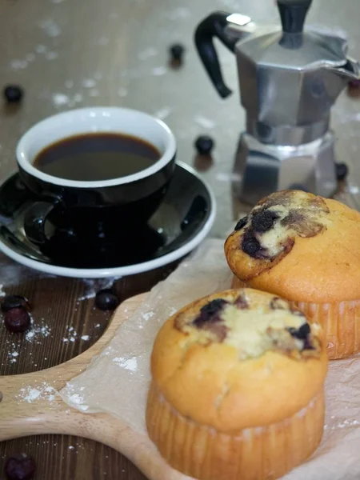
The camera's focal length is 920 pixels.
> Ignore everything else; how wide is the black coffee cup located at (94, 195)? Answer in a sentence.
The estimated width of the black coffee cup located at (94, 195) is 10.0 centimeters.
> What does the baked crust located at (231, 374) measure across? Answer in a sentence.
The baked crust located at (231, 374) is roughly 6.8 centimeters across.
> will need to grip the cup handle located at (37, 222), how wide is it
Answer in a sentence.
The width of the cup handle located at (37, 222) is 1.2 centimeters.
> Which is the more distant of the cup handle located at (37, 222) and the black moka pot handle located at (210, 50)? Answer in a sentence.
Given the cup handle located at (37, 222) and the black moka pot handle located at (210, 50), the farther one from the lens is the black moka pot handle.
